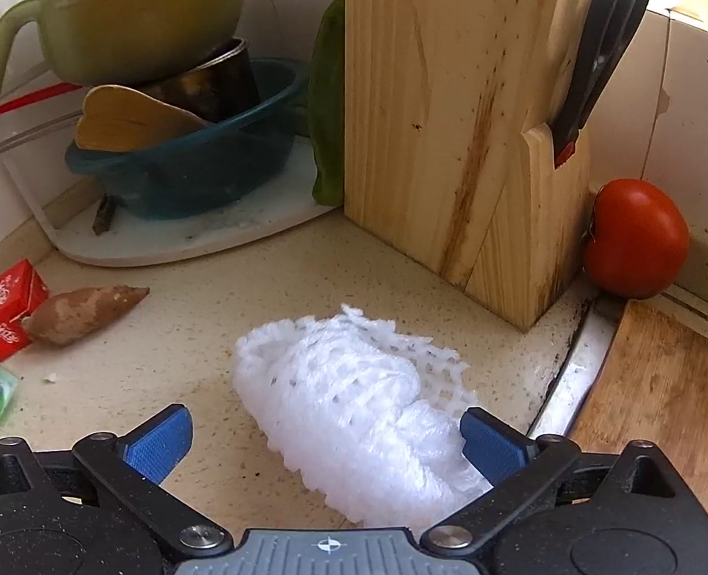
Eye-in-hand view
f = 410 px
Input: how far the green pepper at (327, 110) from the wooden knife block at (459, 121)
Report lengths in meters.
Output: approximately 0.108 m
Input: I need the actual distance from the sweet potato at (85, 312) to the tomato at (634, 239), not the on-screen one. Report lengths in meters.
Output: approximately 0.333 m
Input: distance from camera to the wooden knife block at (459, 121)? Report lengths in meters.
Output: approximately 0.176 m
